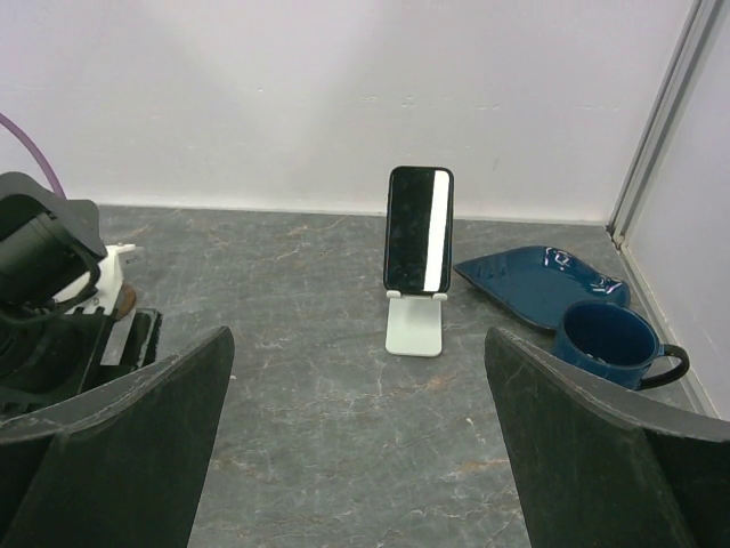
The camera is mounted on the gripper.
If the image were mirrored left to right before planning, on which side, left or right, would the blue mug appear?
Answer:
left
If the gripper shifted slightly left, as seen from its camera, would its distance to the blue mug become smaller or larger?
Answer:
larger
